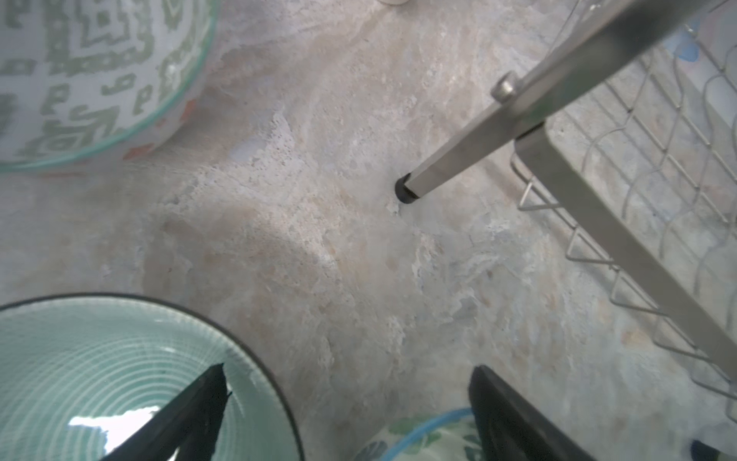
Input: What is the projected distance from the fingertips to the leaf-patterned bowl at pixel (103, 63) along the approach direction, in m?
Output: 0.077 meters
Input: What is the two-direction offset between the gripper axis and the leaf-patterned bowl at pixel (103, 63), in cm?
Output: left by 11.0 centimeters / up by 9.9 centimeters
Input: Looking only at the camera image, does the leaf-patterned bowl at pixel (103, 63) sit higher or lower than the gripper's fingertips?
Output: higher
